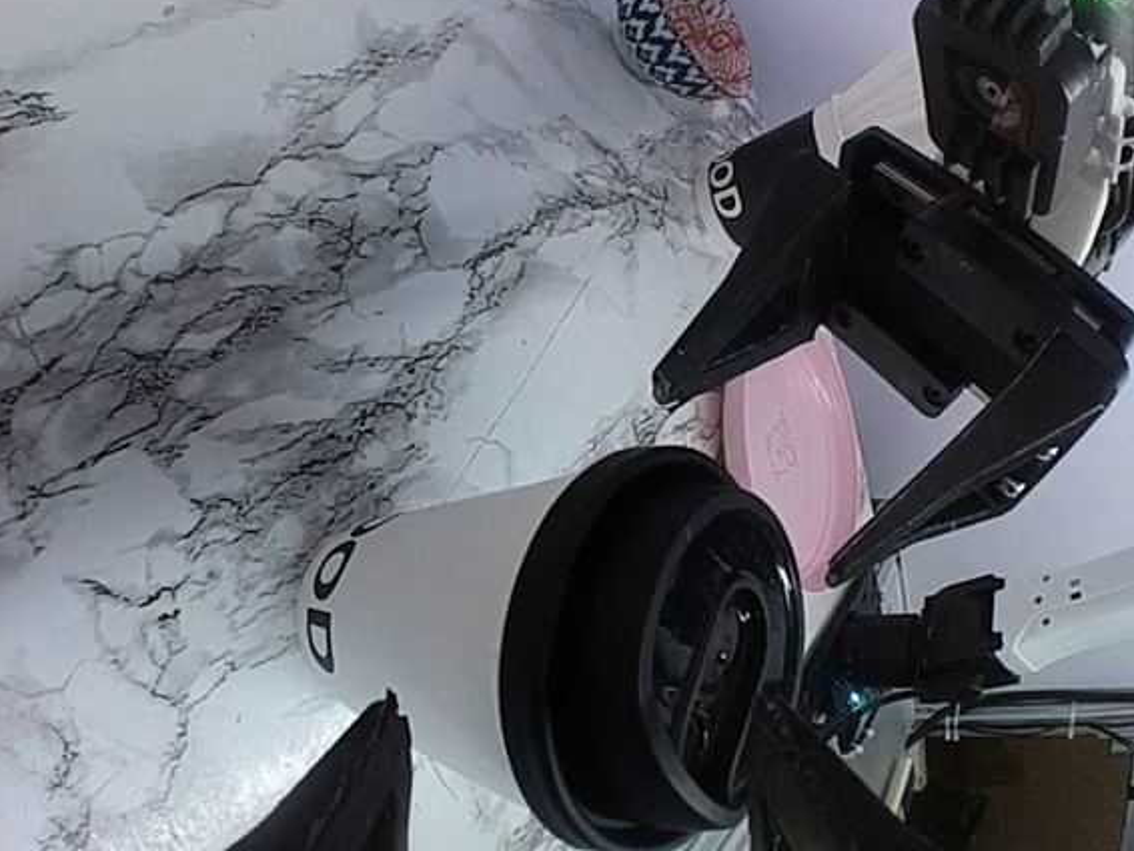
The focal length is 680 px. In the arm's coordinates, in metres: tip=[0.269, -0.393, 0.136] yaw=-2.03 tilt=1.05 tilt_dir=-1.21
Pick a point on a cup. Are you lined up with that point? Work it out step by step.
Cup: pixel (461, 621)
Where the gripper would land if lowered vertically: (523, 723)
Gap right in the picture ≈ 0.003 m
Gap up in the picture ≈ 0.016 m
Picture right, in the arm's axes = (cos(yaw), sin(yaw)) = (cos(-2.03), sin(-2.03)) = (-0.443, -0.896)
Picture up, in the arm's axes = (-sin(yaw), cos(yaw)) = (0.896, -0.443)
Move = gap right × picture right + gap up × picture up = 0.003 × (-0.443, -0.896) + 0.016 × (0.896, -0.443) = (0.013, -0.010) m
Goal = tip + move = (0.269, -0.393) + (0.013, -0.010) = (0.282, -0.403) m
Distance to move = √(0.013² + (-0.010)²) = 0.016 m
Lined up (within 0.02 m)? 0.016 < 0.02, so yes
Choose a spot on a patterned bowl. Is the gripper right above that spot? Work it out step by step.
Patterned bowl: pixel (684, 49)
Where the gripper would land if lowered vertically: (523, 723)
Gap right in the picture ≈ 0.177 m
Gap up in the picture ≈ 0.293 m
Picture right, in the arm's axes = (cos(yaw), sin(yaw)) = (cos(-2.03), sin(-2.03)) = (-0.443, -0.896)
Picture up, in the arm's axes = (-sin(yaw), cos(yaw)) = (0.896, -0.443)
Move = gap right × picture right + gap up × picture up = 0.177 × (-0.443, -0.896) + 0.293 × (0.896, -0.443) = (0.184, -0.288) m
Goal = tip + move = (0.269, -0.393) + (0.184, -0.288) = (0.453, -0.681) m
Distance to move = √(0.184² + (-0.288)²) = 0.342 m
Lined up (within 0.02 m)? 0.342 ≥ 0.02, so no
